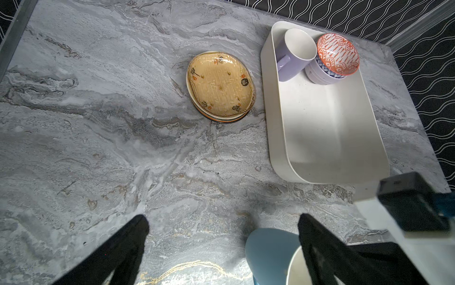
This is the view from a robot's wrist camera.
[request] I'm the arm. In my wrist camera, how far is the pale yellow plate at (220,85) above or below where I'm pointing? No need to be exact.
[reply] 2 centimeters up.
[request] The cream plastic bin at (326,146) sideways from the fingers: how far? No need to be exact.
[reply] 27 centimeters right.
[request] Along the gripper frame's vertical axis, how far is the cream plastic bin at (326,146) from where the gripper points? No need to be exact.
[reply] 12 centimeters down.
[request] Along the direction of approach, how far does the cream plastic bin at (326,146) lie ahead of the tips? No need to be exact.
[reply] Approximately 29 centimeters.
